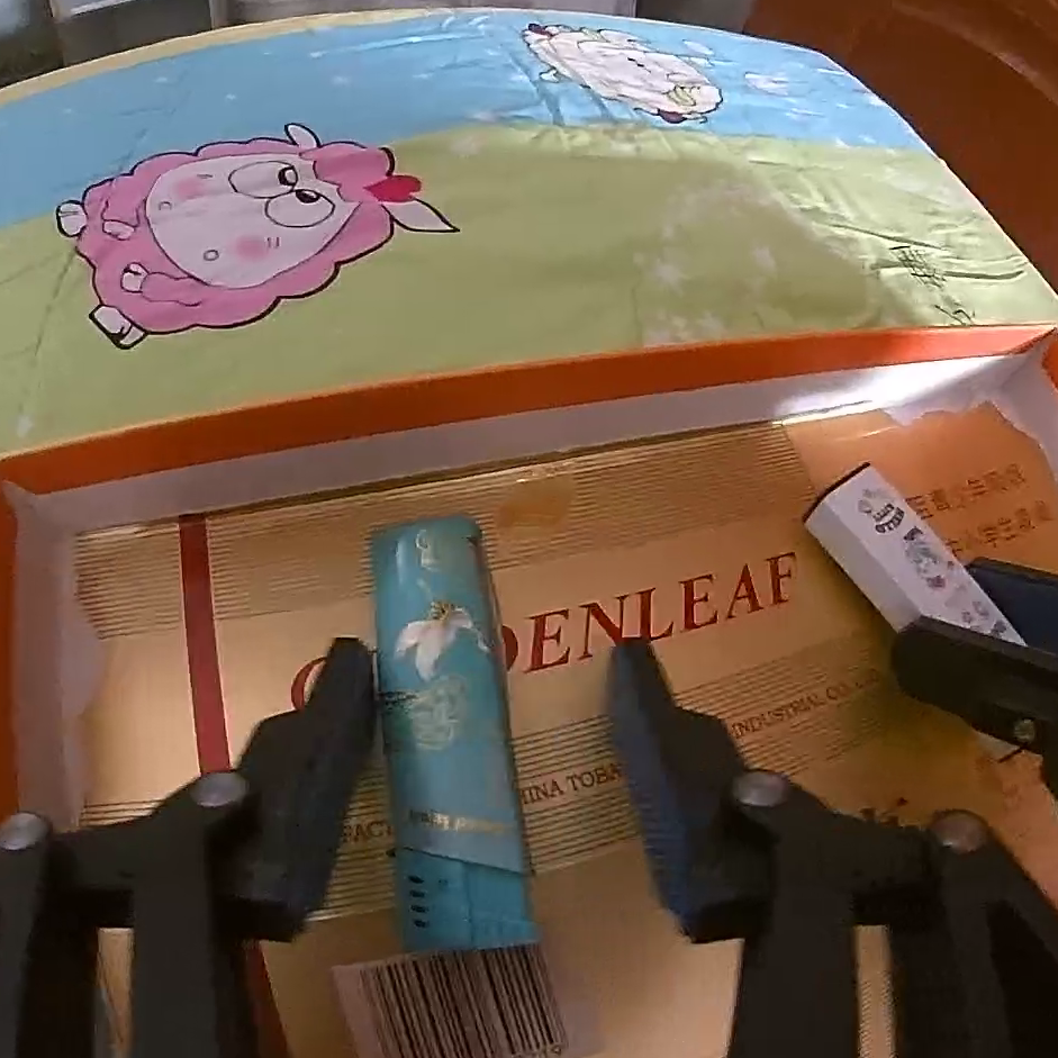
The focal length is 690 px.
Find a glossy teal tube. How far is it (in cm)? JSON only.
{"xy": [448, 729], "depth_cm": 11.2}
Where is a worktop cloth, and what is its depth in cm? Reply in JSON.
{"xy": [558, 223], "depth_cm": 20.9}
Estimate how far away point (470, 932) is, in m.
0.09
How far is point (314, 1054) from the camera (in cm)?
8.5
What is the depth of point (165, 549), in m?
0.14
